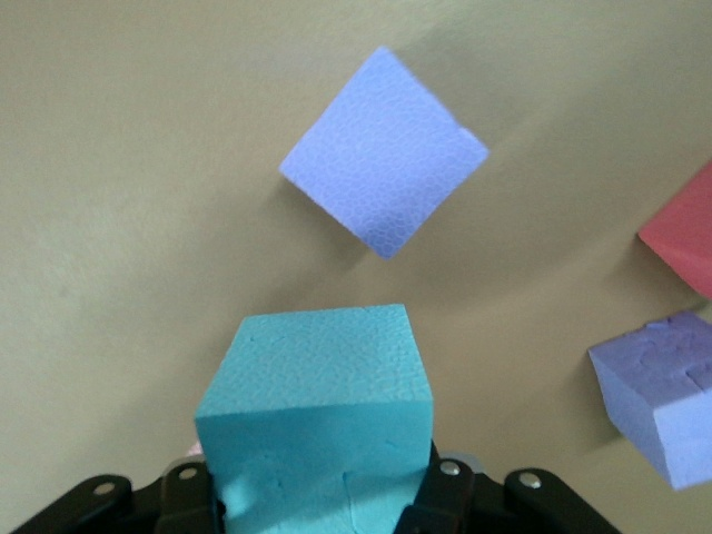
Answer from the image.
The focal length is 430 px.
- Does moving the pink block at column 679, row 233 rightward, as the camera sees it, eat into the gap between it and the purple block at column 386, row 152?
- No.
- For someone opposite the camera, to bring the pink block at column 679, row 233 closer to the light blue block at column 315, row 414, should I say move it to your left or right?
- Right.
